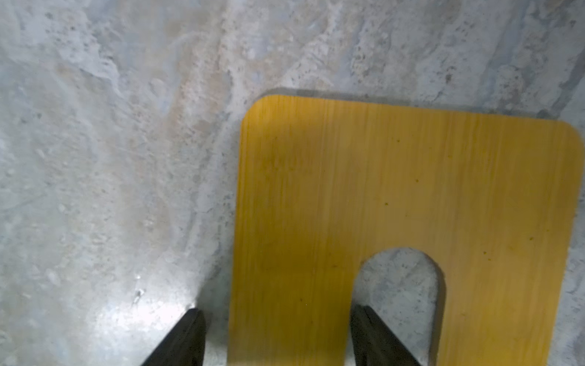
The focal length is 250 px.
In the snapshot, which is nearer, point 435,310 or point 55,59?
point 55,59

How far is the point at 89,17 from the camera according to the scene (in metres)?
0.08

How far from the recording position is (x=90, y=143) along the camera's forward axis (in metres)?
0.08

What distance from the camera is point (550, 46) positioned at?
10.2 cm

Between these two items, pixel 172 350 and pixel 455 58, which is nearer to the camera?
pixel 172 350

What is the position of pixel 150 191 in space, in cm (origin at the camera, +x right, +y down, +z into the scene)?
(-5.2, 0.3, 8.8)

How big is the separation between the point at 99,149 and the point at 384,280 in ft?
0.39

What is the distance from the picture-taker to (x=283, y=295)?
95 mm

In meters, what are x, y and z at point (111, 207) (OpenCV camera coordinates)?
(-0.067, 0.008, 0.087)

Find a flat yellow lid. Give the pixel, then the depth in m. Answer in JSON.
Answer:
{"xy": [394, 174], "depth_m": 0.095}

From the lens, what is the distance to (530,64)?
10.2cm

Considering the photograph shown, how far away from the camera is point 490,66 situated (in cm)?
10.0

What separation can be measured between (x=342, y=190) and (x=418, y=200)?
0.097 feet

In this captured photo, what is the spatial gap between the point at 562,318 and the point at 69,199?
21.0 cm

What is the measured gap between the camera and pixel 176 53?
8.4 cm

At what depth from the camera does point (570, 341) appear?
0.12m

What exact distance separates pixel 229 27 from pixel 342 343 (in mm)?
118
